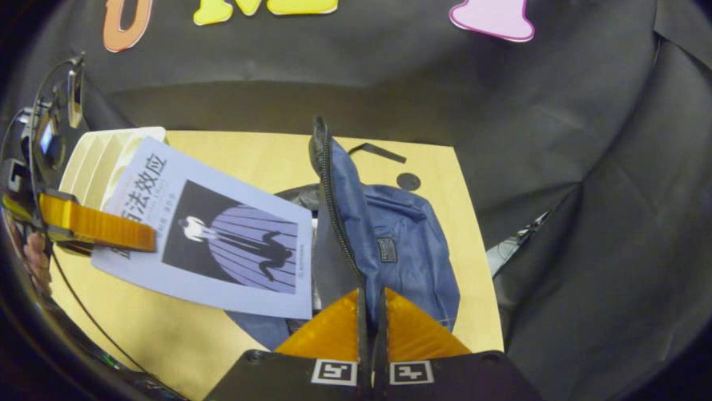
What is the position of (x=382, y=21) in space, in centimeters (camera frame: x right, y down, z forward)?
(4.4, -38.0, 38.6)

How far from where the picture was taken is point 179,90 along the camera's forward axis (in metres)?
0.552

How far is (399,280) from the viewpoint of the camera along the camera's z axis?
378 millimetres

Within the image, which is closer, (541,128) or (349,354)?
(349,354)

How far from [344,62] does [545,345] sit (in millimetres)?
1063

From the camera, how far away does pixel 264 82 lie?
1.727 feet

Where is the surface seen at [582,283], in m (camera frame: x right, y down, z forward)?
(0.622, 0.264, 0.490)

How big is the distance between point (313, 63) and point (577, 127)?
642 mm

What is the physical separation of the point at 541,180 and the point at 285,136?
735 mm

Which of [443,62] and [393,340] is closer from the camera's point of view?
[393,340]

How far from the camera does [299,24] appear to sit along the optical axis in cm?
41.1

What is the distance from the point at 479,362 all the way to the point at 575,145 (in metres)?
0.706

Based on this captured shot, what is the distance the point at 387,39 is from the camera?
1.368 feet

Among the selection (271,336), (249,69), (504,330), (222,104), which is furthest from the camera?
(504,330)

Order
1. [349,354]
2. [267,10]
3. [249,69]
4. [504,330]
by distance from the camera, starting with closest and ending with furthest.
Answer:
[349,354] < [267,10] < [249,69] < [504,330]

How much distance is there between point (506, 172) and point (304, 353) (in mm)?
743

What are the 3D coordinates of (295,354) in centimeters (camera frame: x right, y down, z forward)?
(-2.3, 6.5, 8.1)

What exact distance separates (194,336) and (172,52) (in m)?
0.734

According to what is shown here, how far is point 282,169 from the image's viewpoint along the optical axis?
0.597 m

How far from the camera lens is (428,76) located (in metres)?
0.476

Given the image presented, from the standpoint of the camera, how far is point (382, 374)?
0.067 m

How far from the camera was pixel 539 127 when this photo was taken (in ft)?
1.662

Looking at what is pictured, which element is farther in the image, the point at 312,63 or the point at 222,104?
the point at 222,104
